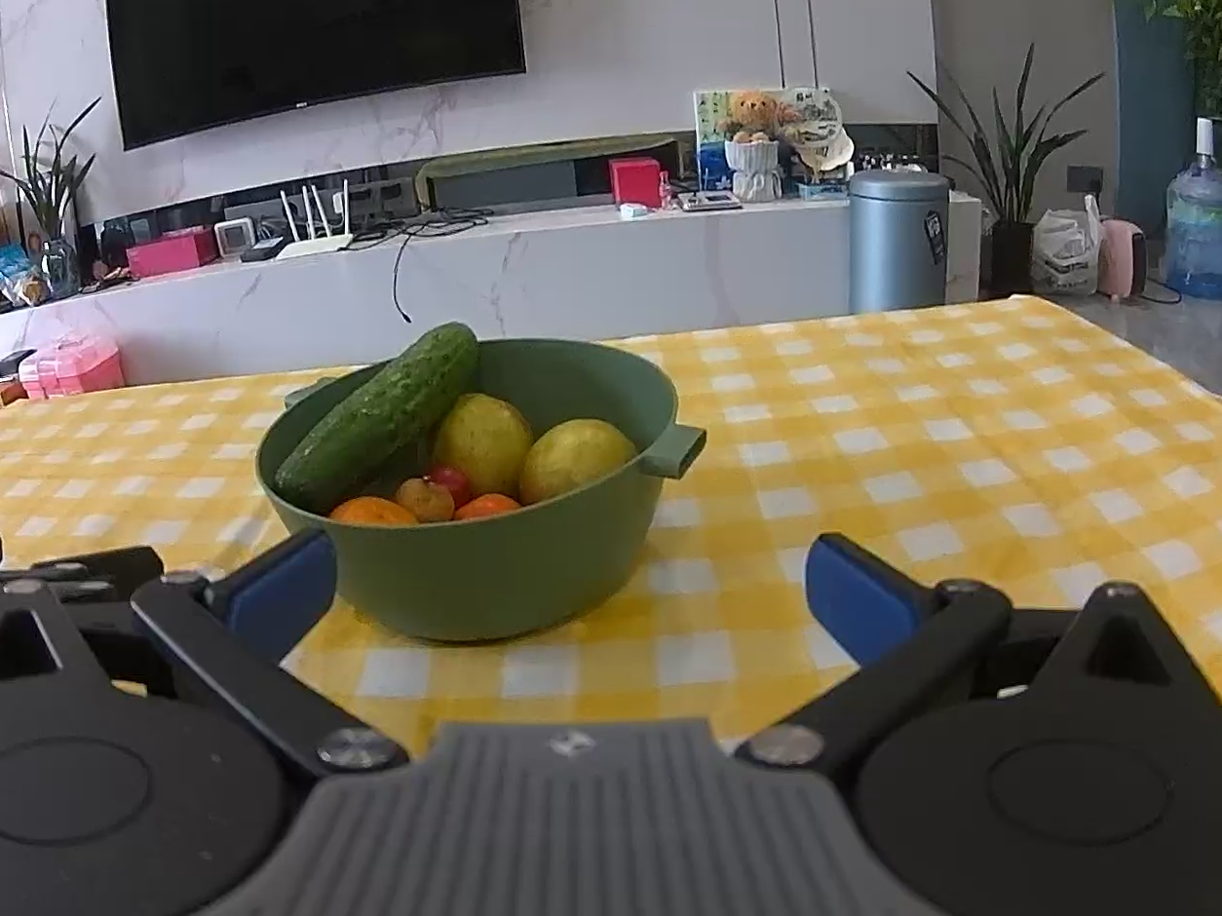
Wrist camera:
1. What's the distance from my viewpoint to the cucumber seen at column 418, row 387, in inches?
13.9 in
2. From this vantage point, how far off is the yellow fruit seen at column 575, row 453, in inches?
13.2 in
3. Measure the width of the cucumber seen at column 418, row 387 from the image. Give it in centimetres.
3.5 cm
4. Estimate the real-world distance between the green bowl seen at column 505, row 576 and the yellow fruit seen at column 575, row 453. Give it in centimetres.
8.7 cm
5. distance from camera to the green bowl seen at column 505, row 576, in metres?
0.261 m
